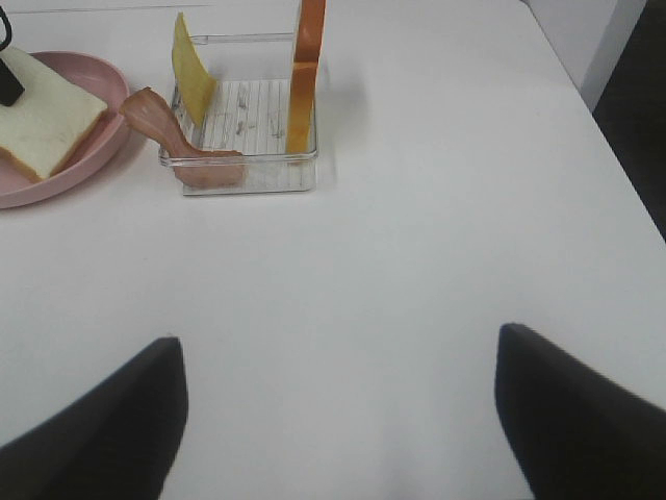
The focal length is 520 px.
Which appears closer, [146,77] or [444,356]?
[444,356]

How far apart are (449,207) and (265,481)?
0.854ft

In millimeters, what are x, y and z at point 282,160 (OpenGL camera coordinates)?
(-43, 59, -432)

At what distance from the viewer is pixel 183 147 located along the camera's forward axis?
44.5 cm

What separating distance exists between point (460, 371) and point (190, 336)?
7.55 inches

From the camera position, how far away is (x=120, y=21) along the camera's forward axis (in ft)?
2.106

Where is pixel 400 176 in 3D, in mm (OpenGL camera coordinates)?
(61, 50, -477)

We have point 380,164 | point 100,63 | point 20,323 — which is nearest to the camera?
point 20,323

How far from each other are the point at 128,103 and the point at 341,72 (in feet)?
0.810

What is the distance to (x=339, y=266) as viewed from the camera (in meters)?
0.414

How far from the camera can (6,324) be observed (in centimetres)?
38.3

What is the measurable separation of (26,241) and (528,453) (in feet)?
1.439

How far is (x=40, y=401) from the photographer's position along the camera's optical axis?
1.139 ft

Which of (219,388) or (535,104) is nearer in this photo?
(219,388)

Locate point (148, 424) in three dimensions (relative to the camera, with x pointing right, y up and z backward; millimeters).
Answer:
(-34, -36, -97)

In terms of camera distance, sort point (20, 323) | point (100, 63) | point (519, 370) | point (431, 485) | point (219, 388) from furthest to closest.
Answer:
point (100, 63), point (20, 323), point (219, 388), point (431, 485), point (519, 370)

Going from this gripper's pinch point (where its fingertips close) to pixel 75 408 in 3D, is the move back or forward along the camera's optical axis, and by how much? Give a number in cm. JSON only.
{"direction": "back", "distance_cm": 3.4}

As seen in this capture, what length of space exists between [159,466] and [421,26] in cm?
62.1

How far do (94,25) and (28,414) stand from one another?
480 mm

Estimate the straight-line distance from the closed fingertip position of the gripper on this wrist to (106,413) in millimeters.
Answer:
51

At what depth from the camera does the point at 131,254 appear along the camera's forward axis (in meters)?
0.423

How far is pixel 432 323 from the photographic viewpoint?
0.382 meters

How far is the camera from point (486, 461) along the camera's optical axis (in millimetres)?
322

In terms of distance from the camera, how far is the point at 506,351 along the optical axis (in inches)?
4.48

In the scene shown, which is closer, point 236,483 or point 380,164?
point 236,483

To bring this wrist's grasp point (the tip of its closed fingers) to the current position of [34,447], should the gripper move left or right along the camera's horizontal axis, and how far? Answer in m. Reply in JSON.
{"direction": "left", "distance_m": 0.043}

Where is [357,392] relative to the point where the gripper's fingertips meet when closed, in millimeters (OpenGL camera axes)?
(16, -76, -229)
